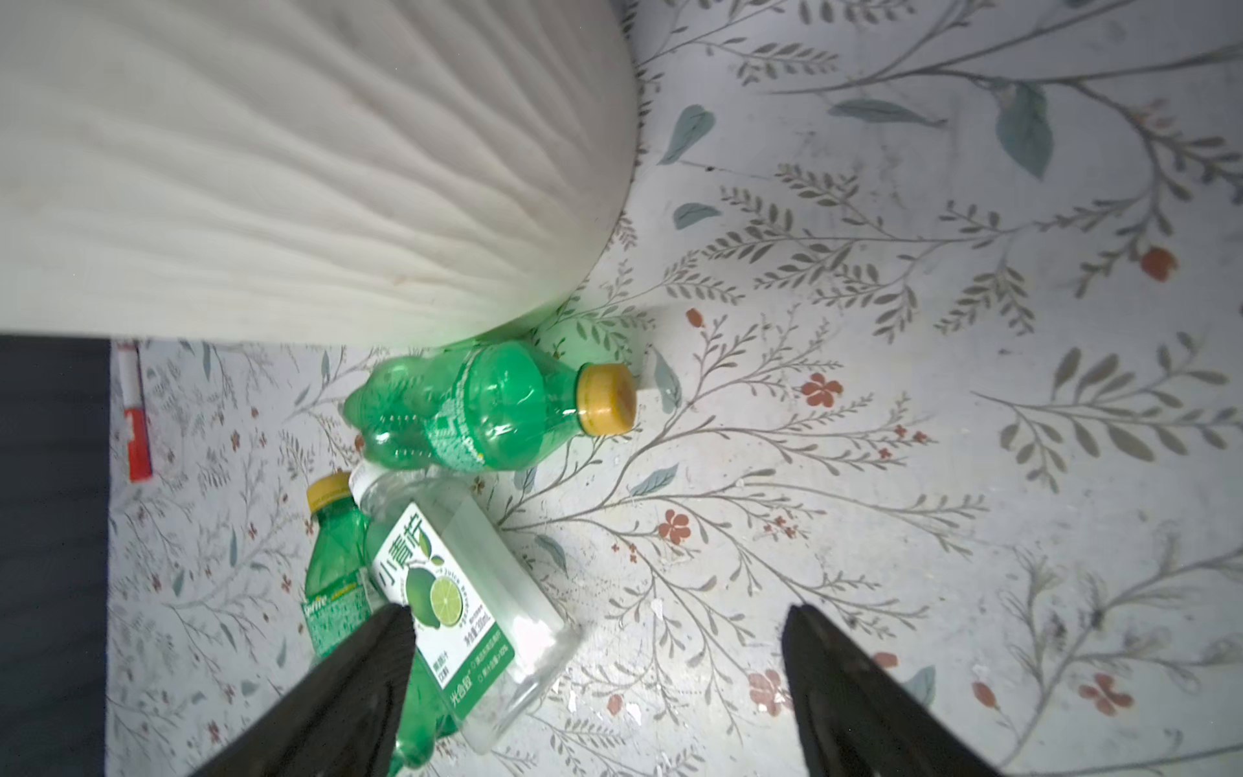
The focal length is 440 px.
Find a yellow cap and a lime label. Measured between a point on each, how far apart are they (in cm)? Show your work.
Yellow cap: at (606, 384), depth ≈ 18.7 cm
Lime label: at (463, 645), depth ≈ 21.7 cm
Offset in the image plane ≈ 14.1 cm
Depth offset = 21.7 − 18.7 = 3.0 cm
Distance = √(offset in the image plane² + depth offset²) = √(14.1² + 3.0²) = 14.4 cm
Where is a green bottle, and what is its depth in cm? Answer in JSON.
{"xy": [476, 408], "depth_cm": 19.5}
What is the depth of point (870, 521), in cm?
17.8
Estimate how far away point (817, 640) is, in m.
0.09
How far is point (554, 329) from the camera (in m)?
0.25
